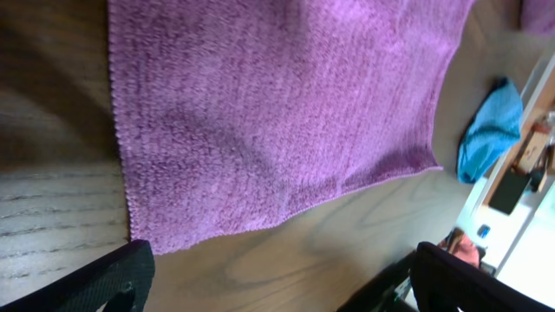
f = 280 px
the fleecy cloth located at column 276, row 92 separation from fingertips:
3.5 in
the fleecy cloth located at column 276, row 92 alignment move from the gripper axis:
left 0.1 in, up 1.4 in
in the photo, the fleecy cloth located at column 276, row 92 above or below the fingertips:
above
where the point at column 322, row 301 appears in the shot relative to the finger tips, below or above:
below
